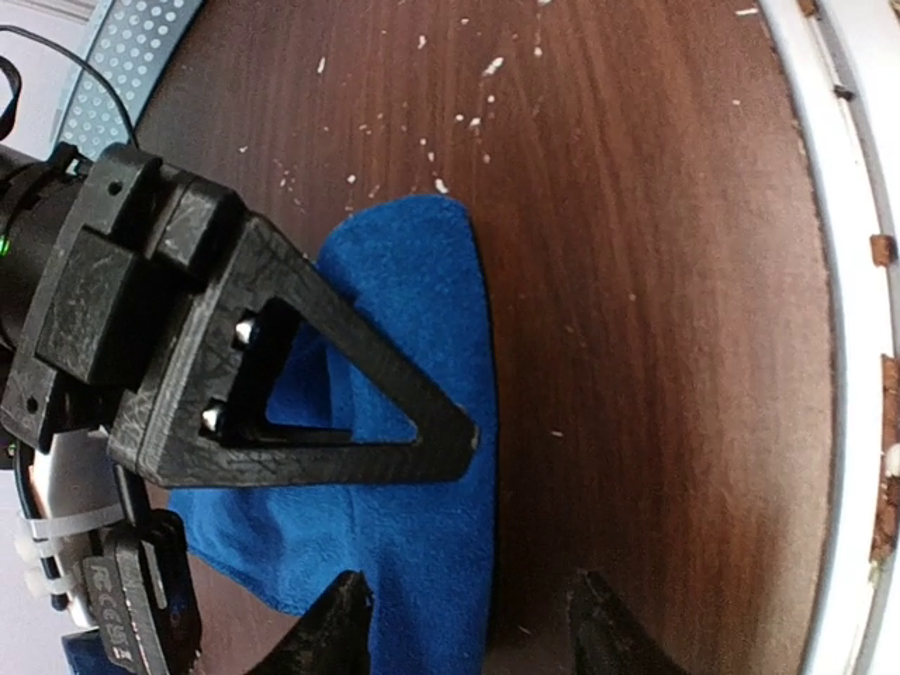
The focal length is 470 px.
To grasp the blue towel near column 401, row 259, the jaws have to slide left.
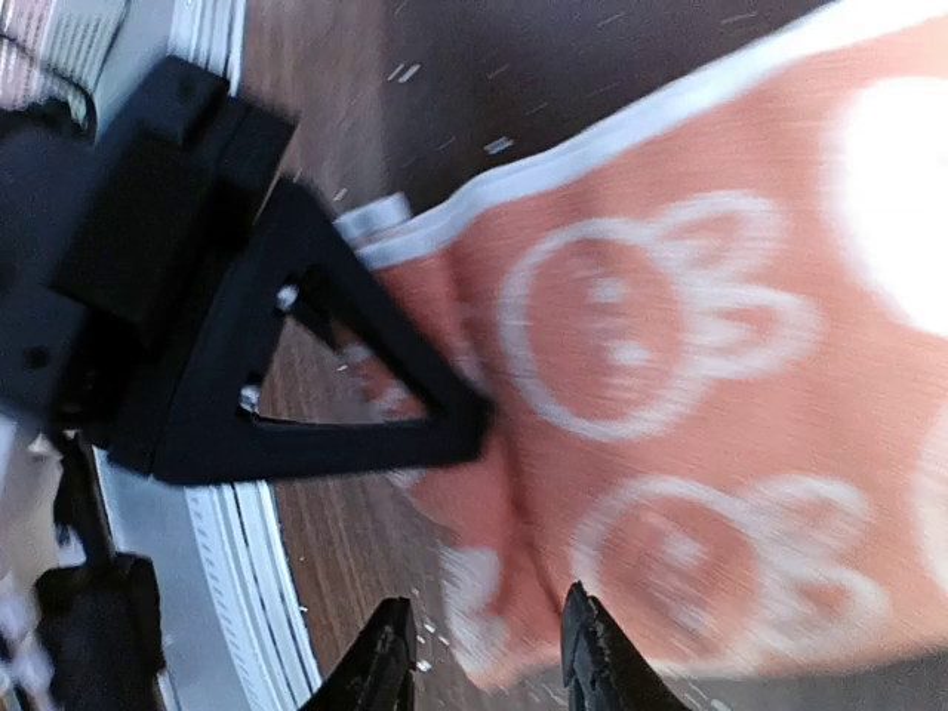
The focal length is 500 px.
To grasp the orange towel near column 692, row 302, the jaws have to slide right.
